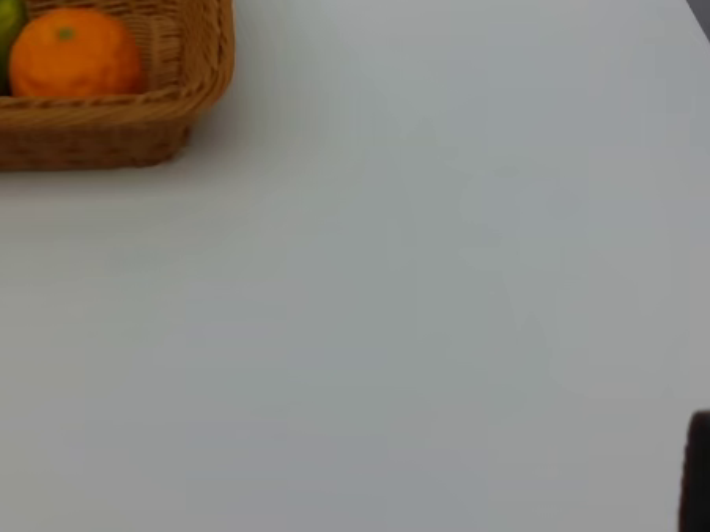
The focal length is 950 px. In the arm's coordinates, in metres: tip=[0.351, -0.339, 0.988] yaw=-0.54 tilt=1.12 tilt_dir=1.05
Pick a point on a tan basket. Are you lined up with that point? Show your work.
Tan basket: at (5, 137)
Where the gripper would land if it went straight down: below the picture
Error right in the picture ≈ -0.157 m
Error up in the picture ≈ 0.313 m
Picture right, in the arm's axes = (cos(yaw), sin(yaw)) = (cos(-0.54), sin(-0.54)) = (0.858, -0.514)
Picture up, in the arm's axes = (-sin(yaw), cos(yaw)) = (0.514, 0.858)
Move = error right × picture right + error up × picture up = -0.157 × (0.858, -0.514) + 0.313 × (0.514, 0.858) = (0.026, 0.349) m
Target = tip + move = (0.351, -0.339) + (0.026, 0.349) = (0.377, 0.010) m
Length of the move = √(0.026² + 0.349²) = 0.350 m
Lined up (within 0.02 m)? 0.350 ≥ 0.02, so no
